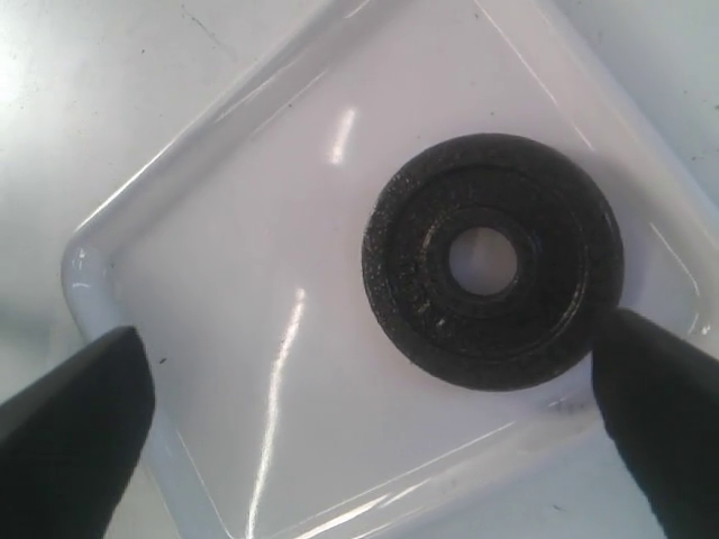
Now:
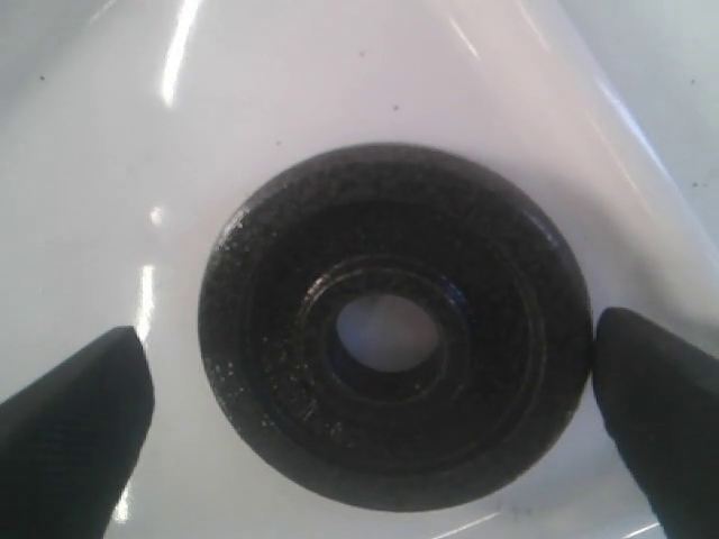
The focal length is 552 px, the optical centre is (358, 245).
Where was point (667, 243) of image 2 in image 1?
[675, 196]
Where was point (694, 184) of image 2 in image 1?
[693, 158]
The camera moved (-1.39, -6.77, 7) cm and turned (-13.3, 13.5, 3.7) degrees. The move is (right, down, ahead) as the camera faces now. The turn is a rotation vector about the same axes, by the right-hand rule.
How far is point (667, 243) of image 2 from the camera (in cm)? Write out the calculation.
Same point in image 1: (675, 196)
Lens distortion: small
Without the rotation = (675, 196) rotated by (13.3, -13.5, -3.7) degrees = (523, 57)
Disparity in y = 57 - 243 = -186 px
Pixels from centre = 57 - 245 = -188 px
Depth = (focal length * move down - pixels from centre * move ahead) / disparity = (552 * (-6.77) - (-188) * 7) / (-186) = (-3737.04 - (-1316)) / (-186) = -2421.04 / (-186) = 13.0 cm
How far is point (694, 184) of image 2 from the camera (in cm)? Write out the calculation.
Same point in image 1: (693, 158)
Lens distortion: small
Without the rotation = (693, 158) rotated by (13.3, -13.5, -3.7) degrees = (540, 19)
Disparity in y = 19 - 184 = -165 px
Pixels from centre = 19 - 245 = -226 px
Depth = (focal length * move down - pixels from centre * move ahead) / disparity = (552 * (-6.77) - (-226) * 7) / (-165) = (-3737.04 - (-1582)) / (-165) = -2155.04 / (-165) = 13.1 cm
